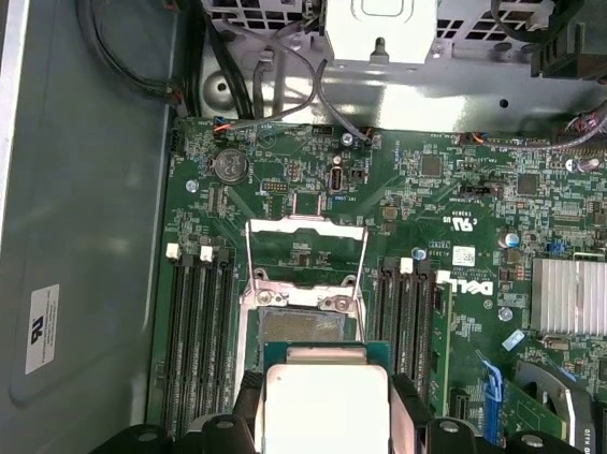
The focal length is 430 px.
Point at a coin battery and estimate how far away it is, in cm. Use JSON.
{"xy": [231, 164], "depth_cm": 26.2}
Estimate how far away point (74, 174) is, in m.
0.170
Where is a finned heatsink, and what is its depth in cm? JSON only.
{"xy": [575, 296], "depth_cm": 24.0}
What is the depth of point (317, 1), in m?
0.203
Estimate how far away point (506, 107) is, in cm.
27.4
